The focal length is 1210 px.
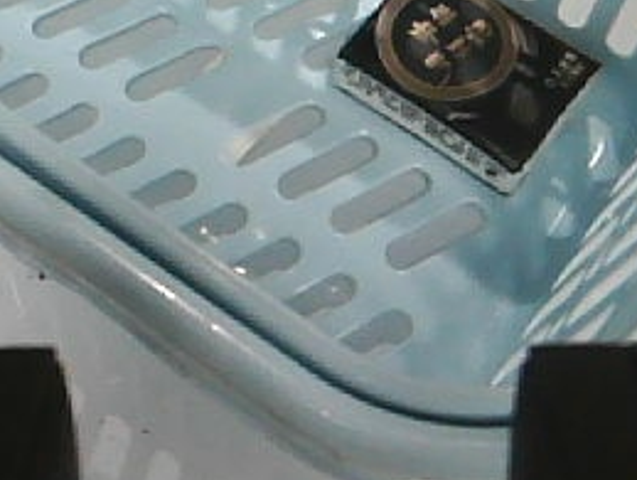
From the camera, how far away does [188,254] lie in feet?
0.70

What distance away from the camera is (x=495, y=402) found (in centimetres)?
20.7

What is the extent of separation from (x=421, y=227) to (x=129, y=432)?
116mm

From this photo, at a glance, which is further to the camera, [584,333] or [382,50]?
[382,50]

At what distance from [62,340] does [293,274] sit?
7.9 centimetres

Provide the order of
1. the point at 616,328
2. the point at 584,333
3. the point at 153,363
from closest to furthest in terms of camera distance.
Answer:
the point at 616,328
the point at 584,333
the point at 153,363

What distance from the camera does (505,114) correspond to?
402 millimetres

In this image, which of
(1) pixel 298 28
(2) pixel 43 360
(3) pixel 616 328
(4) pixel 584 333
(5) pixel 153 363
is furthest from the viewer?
(1) pixel 298 28

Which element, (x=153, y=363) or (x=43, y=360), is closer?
(x=43, y=360)

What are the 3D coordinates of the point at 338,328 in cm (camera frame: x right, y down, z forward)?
(0.6, 2.8, 39.4)

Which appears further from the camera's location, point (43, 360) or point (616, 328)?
point (616, 328)

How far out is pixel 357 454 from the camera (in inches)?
8.09

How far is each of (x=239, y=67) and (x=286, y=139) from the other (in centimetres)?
3.3

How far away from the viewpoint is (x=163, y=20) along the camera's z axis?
43.5cm

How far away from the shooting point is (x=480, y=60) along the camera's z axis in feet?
1.34

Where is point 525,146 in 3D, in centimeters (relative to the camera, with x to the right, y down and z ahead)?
(6.7, -3.1, 39.8)

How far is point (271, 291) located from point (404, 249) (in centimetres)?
4.7

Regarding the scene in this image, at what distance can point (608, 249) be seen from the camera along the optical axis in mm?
325

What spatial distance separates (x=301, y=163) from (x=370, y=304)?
0.05 metres

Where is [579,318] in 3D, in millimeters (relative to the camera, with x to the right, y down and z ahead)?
(59, 17, 282)

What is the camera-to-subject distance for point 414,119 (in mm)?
409

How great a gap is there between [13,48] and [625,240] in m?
0.23

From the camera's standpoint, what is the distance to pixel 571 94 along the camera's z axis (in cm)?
40.4
